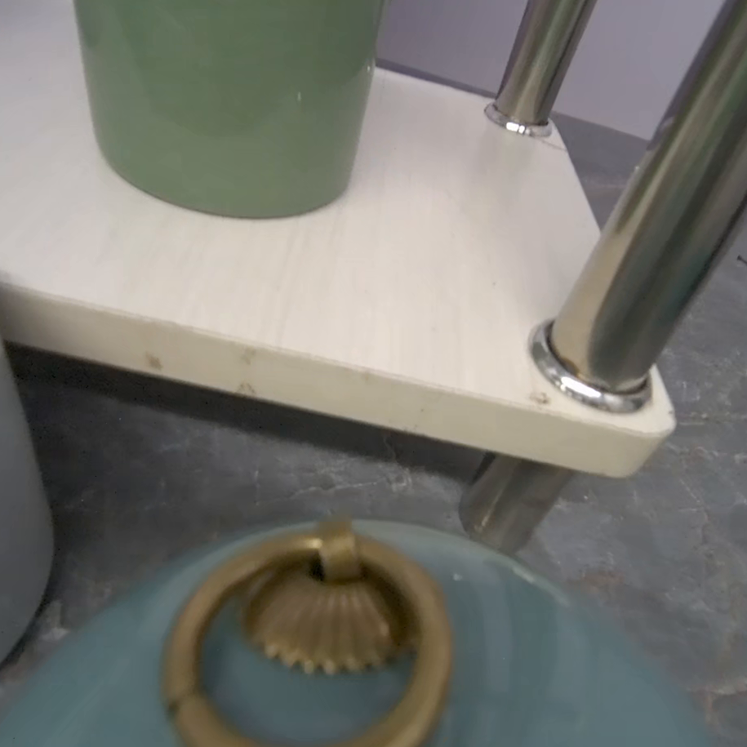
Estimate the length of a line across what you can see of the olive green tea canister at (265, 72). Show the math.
Actual span ≈ 7.4 cm
Endpoints: (85, 72), (371, 72)
Apparent span = 371 - 85 = 286 px
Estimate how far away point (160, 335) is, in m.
0.122
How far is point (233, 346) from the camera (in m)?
0.121
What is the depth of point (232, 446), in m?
0.182
